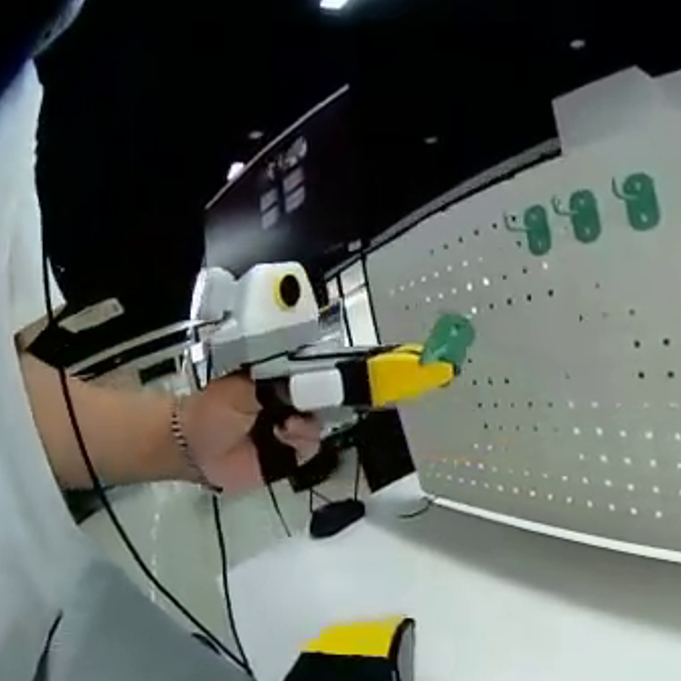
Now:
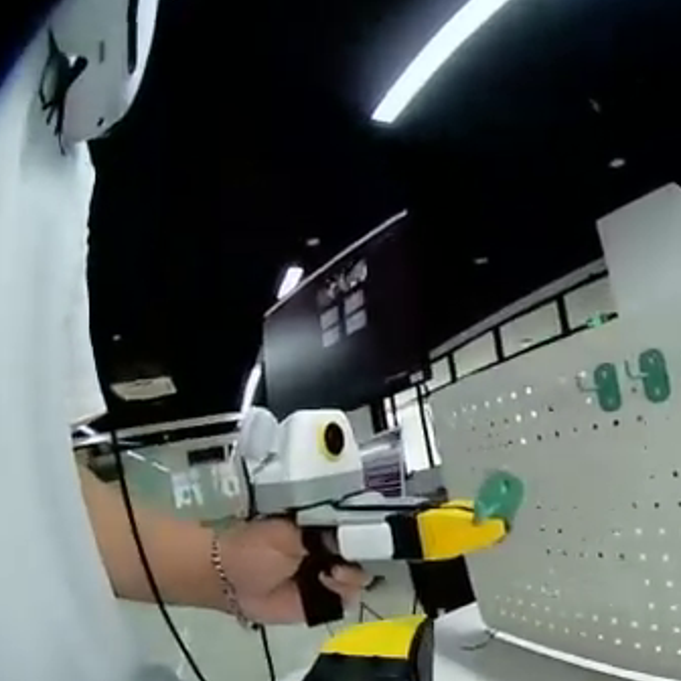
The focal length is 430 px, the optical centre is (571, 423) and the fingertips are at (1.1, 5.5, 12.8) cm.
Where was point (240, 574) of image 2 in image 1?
[198, 438]
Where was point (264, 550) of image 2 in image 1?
[221, 410]
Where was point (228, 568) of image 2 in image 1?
[187, 434]
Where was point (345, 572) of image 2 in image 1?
[298, 423]
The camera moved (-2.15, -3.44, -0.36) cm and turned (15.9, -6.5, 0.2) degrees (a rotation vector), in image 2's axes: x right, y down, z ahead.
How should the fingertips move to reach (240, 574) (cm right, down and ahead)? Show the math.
In image 1: (198, 438)
Lens distortion: too large to triangulate
Depth by eye ~ 21.0 cm
Right of the camera ~ -22.1 cm
Down from the camera ~ 10.1 cm
Offset = (right, down, depth) - fingertips = (-22.1, 10.1, 21.0) - (1.1, 5.5, 12.8) = (-23.2, 4.6, 8.2) cm
If I closed now, would that point be between the fingertips? no
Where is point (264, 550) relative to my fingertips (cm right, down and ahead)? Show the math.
In image 1: (221, 410)
Lens distortion: too large to triangulate
Depth by eye ~ 21.9 cm
Right of the camera ~ -20.1 cm
Down from the camera ~ 8.3 cm
Offset = (right, down, depth) - fingertips = (-20.1, 8.3, 21.9) - (1.1, 5.5, 12.8) = (-21.2, 2.8, 9.1) cm
If I closed now, would that point be between the fingertips? no
